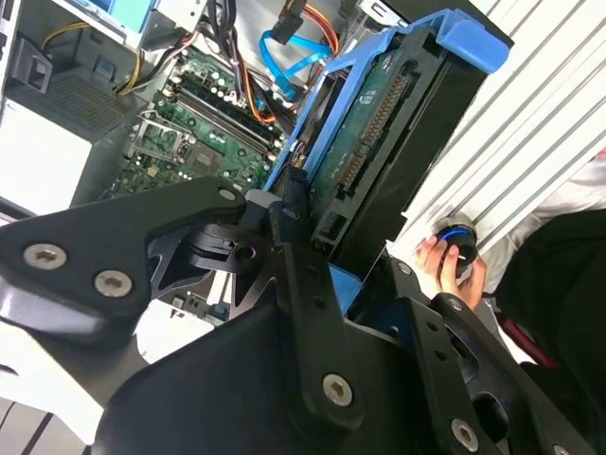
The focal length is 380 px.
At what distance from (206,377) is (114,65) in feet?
1.656

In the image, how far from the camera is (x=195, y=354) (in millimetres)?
65

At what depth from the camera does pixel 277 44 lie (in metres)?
0.448

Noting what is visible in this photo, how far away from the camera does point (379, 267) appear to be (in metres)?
0.130

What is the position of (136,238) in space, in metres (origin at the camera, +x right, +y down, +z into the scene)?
(-0.034, 0.003, 0.079)

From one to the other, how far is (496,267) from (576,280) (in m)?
0.158

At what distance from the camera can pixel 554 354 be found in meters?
0.818

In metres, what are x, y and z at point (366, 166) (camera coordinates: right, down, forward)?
(0.020, -0.018, 0.115)

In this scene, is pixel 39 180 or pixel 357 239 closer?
pixel 357 239

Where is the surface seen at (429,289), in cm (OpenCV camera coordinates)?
(19.5, 9.7, 57.0)

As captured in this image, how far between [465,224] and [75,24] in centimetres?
54.9

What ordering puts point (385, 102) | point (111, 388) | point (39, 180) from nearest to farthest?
point (111, 388)
point (385, 102)
point (39, 180)

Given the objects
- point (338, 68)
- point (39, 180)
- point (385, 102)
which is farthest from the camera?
point (39, 180)

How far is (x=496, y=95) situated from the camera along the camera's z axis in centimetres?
47.9

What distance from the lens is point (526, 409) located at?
0.285 ft

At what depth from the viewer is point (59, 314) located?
0.060 metres

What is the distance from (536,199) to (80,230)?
2.037ft

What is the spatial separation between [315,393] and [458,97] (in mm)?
91

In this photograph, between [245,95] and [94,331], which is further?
[245,95]

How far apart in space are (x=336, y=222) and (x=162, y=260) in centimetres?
5.3

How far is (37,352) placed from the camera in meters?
0.061

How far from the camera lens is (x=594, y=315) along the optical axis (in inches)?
27.35

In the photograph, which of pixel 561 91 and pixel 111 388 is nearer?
pixel 111 388
